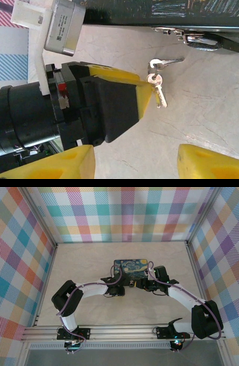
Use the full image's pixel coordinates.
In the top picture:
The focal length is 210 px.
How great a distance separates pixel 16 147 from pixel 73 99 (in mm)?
62

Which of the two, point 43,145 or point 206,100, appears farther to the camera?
point 43,145

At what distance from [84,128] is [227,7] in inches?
5.38

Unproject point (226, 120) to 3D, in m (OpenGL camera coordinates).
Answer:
(0.092, -0.027, -0.175)

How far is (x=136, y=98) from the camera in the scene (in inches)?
7.51

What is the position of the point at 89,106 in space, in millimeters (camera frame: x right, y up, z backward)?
(-25, -14, -178)

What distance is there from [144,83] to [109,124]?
0.176ft

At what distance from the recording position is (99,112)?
0.604 feet

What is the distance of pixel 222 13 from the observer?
87 mm

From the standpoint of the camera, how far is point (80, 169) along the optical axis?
0.248ft

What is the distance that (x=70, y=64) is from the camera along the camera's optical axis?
0.714 feet

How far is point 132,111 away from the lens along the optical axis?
0.631 feet

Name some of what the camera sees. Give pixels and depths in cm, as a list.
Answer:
- small silvery metal padlock (201, 41): 13.6 cm

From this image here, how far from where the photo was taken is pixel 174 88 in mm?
217

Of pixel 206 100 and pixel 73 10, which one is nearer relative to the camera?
pixel 73 10

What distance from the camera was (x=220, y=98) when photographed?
17.8cm

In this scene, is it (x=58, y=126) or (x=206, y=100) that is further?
(x=206, y=100)

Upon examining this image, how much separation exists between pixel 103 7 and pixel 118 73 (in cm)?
8.5
